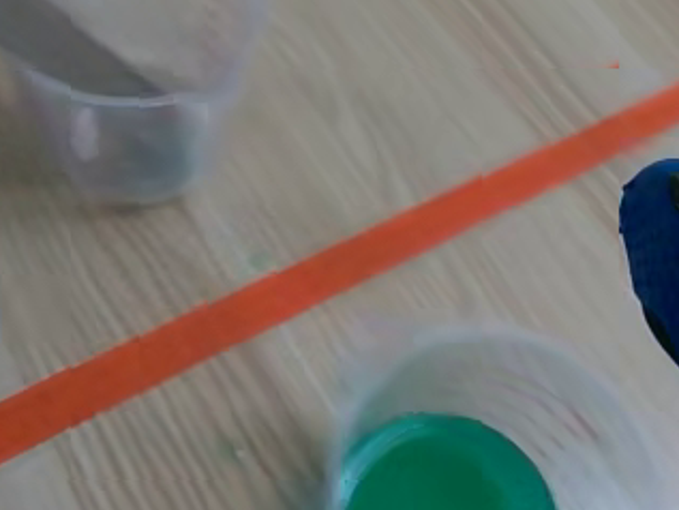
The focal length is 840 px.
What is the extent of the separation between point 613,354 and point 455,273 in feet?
0.234

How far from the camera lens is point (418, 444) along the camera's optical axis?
28.0cm

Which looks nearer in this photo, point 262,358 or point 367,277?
point 262,358

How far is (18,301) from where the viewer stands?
0.310 m

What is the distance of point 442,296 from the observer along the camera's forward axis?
0.339 meters

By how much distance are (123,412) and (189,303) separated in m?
0.046

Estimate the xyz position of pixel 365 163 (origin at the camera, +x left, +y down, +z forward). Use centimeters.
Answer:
(-1.1, -4.0, 36.2)

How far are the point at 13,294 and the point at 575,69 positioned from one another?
10.84 inches

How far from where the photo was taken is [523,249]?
0.355 meters

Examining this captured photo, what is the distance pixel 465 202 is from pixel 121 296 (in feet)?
0.483

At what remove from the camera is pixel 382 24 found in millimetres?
399

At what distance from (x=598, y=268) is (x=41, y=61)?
0.774ft

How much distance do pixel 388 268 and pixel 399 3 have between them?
14.7 centimetres

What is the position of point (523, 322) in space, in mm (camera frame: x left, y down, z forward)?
(-74, 27, 340)

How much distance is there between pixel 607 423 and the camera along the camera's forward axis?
326 millimetres

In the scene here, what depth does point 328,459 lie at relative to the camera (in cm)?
30.3

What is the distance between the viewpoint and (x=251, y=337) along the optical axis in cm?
31.8

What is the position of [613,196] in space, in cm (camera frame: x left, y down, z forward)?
(-12.4, -2.7, 37.6)

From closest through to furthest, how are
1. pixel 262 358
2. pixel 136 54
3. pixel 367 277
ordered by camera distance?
pixel 262 358
pixel 367 277
pixel 136 54

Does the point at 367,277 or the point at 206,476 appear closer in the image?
the point at 206,476

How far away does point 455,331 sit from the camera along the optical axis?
333mm

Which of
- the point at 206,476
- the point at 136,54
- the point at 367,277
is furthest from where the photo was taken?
the point at 136,54
